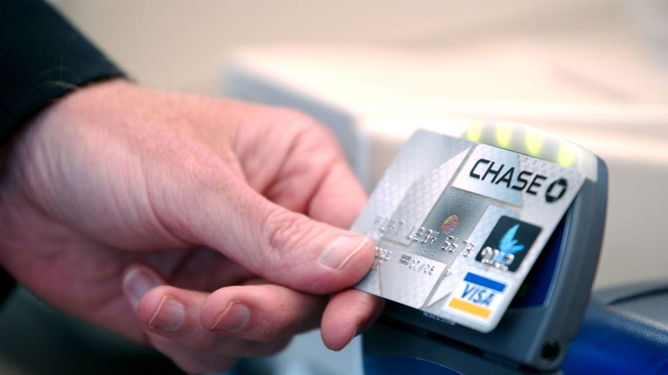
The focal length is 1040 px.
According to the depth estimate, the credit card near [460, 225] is 31.0 centimeters from the camera.
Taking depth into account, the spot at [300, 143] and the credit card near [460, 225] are 11.2 centimeters apart.
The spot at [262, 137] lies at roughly 40.5 centimeters from the camera.
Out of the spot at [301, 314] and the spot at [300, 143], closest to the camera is the spot at [301, 314].
